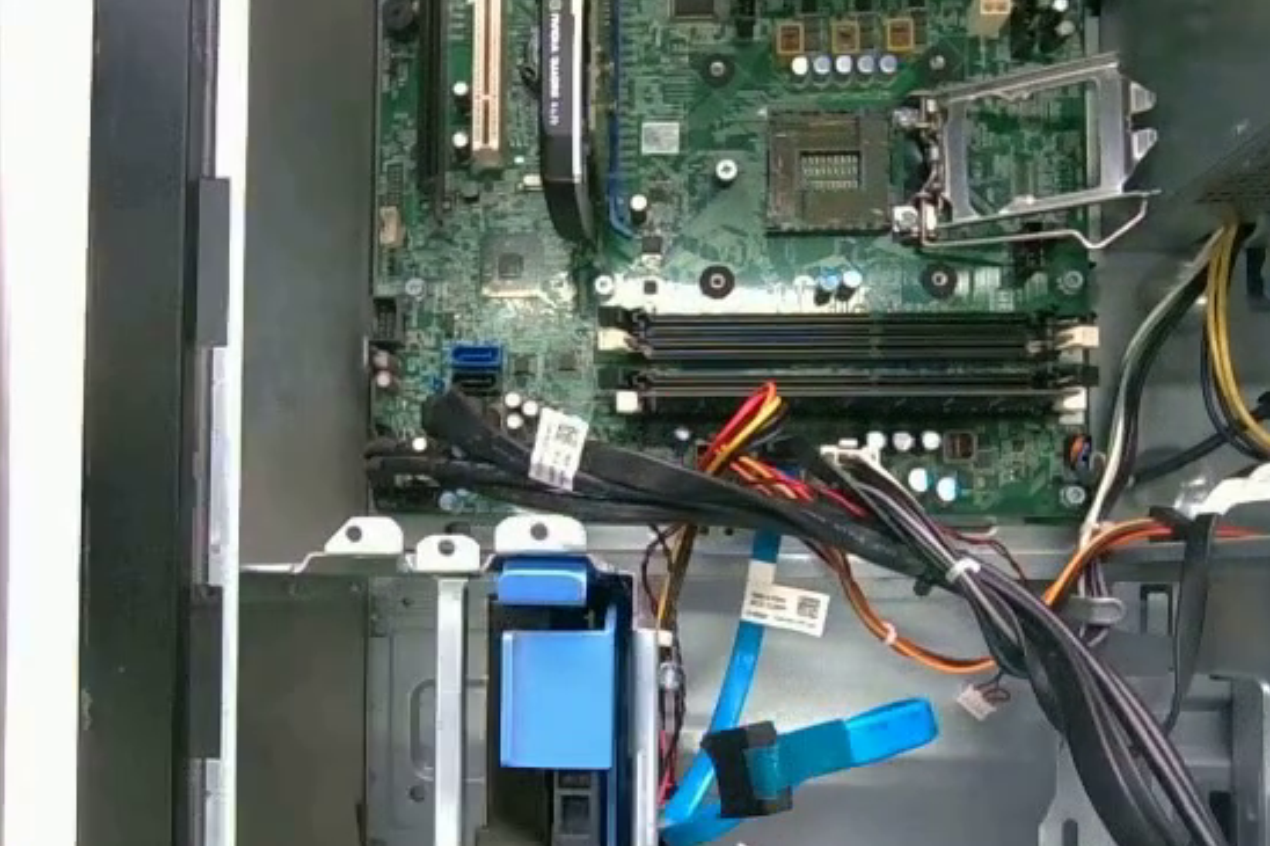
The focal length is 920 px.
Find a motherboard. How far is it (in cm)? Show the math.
Position in the image: (661, 202)
Edges: (377, 236), (1090, 256)
Span in pixels = sqrt((1090 - 377)^2 + (256 - 236)^2) = 713 px
Physical span: about 24.2 cm
Distance = focal length * physical span / span in pixels = 920 * 24.2 / 713 = 31.2 cm
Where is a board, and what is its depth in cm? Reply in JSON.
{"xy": [696, 86], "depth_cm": 31.9}
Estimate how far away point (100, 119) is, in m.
0.17
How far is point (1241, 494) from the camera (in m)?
0.23
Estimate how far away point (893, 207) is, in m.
0.31
